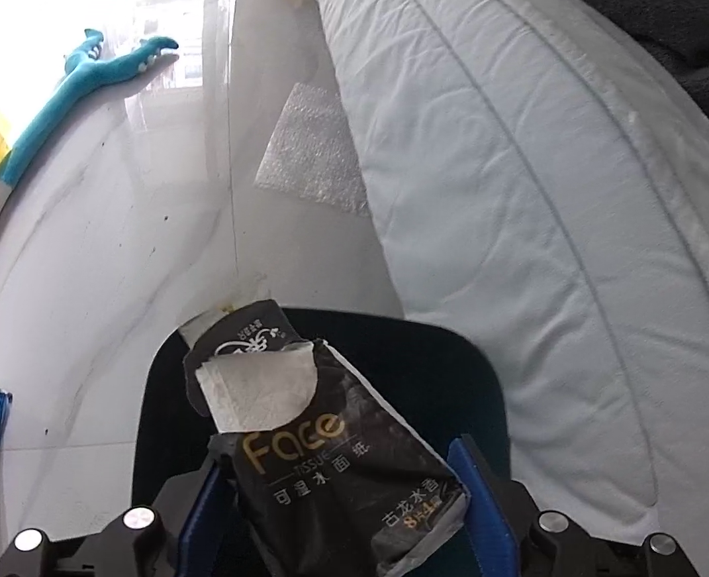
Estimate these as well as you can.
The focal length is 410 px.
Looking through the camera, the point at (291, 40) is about 0.804m away.
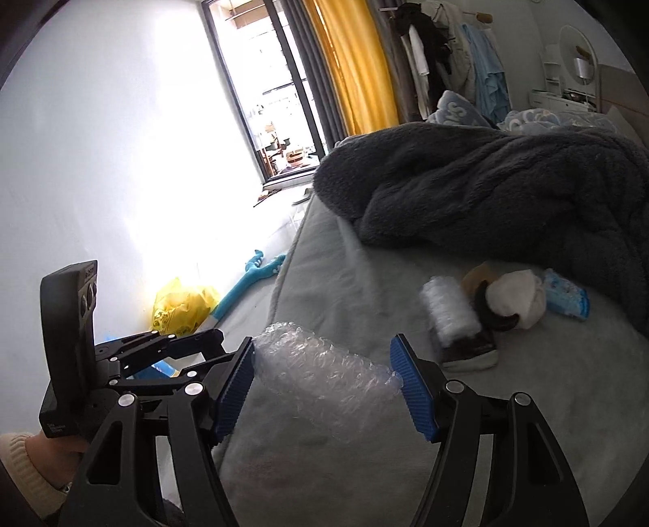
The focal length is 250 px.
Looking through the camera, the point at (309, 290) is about 0.302m away.
